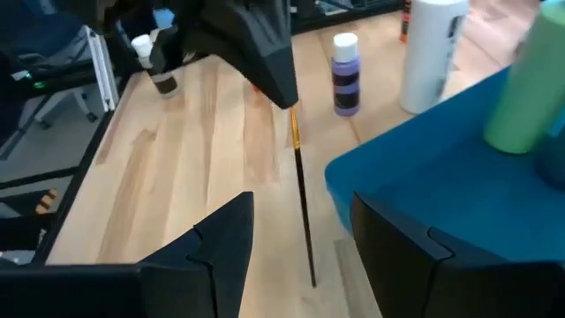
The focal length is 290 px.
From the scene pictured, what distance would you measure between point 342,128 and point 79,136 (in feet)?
6.818

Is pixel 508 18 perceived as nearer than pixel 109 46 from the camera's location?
Yes

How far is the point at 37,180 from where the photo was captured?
169.7 cm

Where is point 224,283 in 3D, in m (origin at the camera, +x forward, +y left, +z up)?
(0.069, 0.014, -0.031)

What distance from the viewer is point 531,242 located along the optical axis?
0.774 ft

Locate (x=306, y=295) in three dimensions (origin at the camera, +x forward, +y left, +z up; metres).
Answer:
(0.245, -0.022, -0.119)

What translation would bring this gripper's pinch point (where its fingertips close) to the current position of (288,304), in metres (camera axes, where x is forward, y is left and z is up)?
(0.134, 0.004, -0.107)

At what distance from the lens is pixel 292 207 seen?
30.3cm

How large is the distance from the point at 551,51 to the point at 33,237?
3.012ft

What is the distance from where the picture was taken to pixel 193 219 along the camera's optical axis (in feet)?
1.043

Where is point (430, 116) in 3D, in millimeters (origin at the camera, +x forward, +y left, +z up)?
(266, -139, 38)

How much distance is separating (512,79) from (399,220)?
10.16 inches

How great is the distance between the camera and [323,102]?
0.399 m

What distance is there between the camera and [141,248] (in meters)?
0.307

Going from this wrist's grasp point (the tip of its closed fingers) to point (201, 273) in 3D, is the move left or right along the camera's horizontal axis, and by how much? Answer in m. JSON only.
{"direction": "left", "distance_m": 0.026}

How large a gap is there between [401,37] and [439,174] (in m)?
0.266

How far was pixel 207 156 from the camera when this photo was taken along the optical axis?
376mm

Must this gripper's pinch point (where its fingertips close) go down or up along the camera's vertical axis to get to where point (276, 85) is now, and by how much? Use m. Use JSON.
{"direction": "up", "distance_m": 0.063}

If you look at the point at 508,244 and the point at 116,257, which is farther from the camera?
the point at 116,257

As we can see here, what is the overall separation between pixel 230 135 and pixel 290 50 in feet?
0.751

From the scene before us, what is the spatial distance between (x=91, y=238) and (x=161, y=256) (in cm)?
33.9

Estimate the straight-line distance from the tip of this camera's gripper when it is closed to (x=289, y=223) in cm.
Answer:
18.9

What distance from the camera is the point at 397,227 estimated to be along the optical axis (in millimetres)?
75

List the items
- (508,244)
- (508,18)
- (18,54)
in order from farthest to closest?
(18,54) > (508,18) > (508,244)

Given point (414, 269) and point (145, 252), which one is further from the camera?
point (145, 252)

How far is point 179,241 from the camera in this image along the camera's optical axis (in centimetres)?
6.7

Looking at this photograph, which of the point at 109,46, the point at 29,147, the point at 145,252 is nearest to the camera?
the point at 145,252
